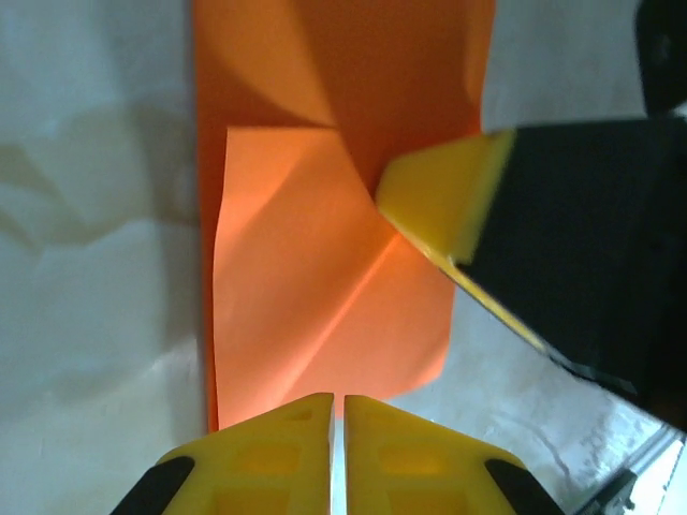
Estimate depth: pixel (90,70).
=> 78 millimetres
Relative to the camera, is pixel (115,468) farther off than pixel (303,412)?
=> Yes
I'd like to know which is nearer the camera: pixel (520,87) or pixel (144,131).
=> Pixel (144,131)
